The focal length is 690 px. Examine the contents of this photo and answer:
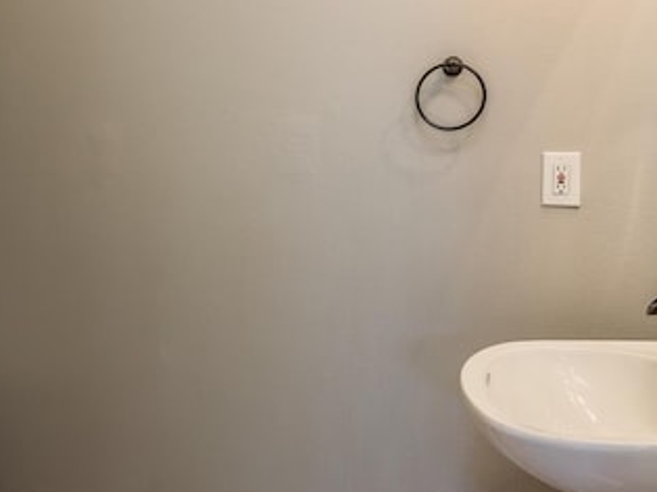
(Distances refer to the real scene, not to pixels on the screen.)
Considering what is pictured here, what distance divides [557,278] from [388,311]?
1.28ft

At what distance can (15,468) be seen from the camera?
7.01 ft

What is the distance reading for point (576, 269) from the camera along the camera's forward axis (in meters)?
1.64

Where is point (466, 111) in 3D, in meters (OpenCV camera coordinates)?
(0.32, -0.32, 1.65)

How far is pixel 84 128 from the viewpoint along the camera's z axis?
1.93 meters

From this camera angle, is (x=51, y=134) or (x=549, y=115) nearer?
(x=549, y=115)

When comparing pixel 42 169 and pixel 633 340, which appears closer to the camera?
pixel 633 340

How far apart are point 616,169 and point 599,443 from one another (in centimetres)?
76

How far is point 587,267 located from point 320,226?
61 cm

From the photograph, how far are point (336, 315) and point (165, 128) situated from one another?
0.69 meters

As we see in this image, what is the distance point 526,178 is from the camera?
164 cm

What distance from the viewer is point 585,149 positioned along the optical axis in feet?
5.25

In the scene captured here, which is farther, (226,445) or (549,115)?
(226,445)

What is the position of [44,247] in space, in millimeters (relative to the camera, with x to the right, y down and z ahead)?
(-862, 4, 2010)

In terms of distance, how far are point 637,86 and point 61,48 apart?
1523 mm

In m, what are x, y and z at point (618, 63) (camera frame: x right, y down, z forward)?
(0.62, -0.40, 1.56)

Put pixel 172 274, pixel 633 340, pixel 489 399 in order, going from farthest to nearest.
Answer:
1. pixel 172 274
2. pixel 633 340
3. pixel 489 399

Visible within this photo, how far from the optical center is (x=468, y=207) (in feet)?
5.49

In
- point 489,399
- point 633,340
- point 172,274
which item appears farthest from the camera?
point 172,274

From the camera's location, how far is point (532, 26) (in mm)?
1589

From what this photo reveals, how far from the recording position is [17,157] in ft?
6.56

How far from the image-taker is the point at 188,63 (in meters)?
1.82

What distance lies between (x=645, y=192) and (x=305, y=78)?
0.81m
